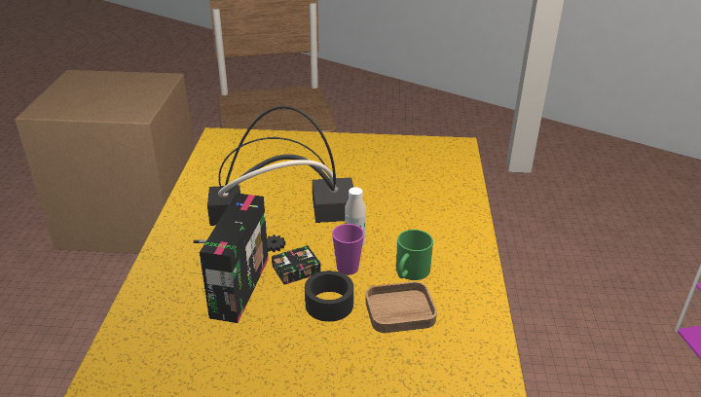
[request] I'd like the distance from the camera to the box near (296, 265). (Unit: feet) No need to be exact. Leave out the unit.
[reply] 5
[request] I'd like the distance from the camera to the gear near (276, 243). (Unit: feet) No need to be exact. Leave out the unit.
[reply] 5
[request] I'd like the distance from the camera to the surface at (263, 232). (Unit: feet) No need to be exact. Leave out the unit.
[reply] 5
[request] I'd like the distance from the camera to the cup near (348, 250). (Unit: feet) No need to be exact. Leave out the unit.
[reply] 5
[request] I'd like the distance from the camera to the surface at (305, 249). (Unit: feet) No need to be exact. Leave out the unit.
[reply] 5
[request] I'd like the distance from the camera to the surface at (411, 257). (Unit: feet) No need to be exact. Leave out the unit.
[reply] 5
